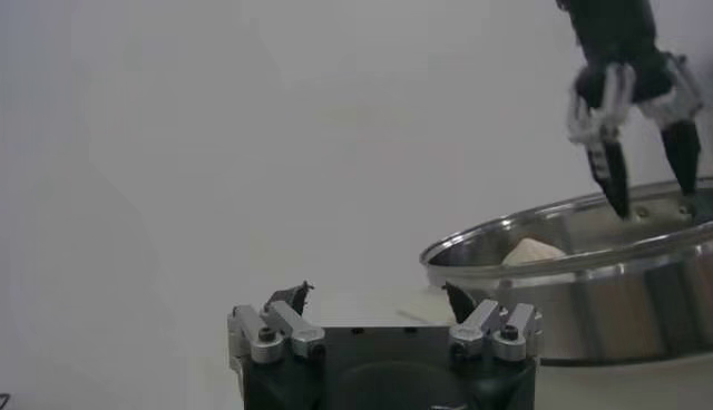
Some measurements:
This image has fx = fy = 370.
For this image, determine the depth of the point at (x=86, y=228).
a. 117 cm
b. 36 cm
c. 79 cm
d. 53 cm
d
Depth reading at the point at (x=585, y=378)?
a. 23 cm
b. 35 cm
a
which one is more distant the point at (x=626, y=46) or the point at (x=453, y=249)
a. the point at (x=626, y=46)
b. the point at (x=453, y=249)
b
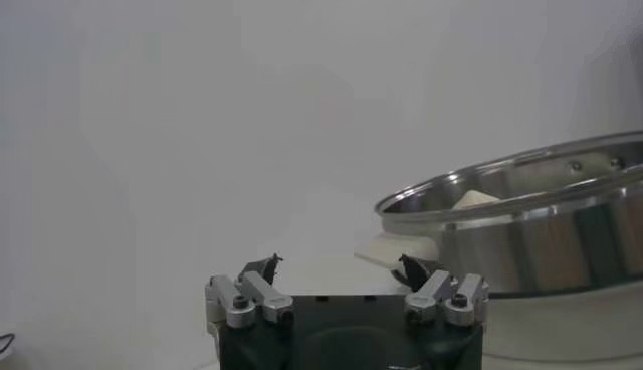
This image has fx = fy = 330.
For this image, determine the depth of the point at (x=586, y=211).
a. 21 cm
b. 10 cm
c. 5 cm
a
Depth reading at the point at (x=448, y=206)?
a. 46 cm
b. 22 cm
a
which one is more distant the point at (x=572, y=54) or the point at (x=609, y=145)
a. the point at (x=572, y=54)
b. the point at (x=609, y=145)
a
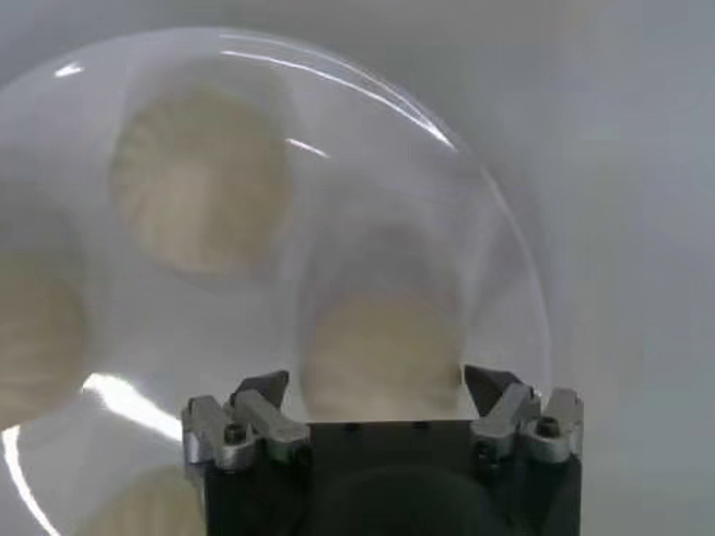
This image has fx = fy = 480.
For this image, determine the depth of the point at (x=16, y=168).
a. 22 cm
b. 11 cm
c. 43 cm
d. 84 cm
a
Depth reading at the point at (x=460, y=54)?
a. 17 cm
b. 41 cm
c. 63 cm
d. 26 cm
d
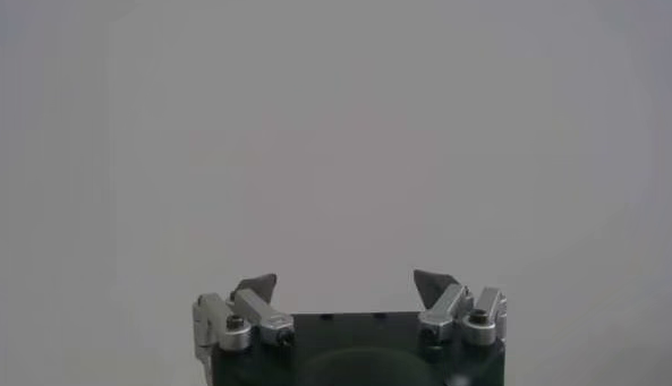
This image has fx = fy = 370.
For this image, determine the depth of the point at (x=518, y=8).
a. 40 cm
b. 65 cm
a
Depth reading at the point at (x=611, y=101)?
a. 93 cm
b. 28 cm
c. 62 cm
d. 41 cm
d
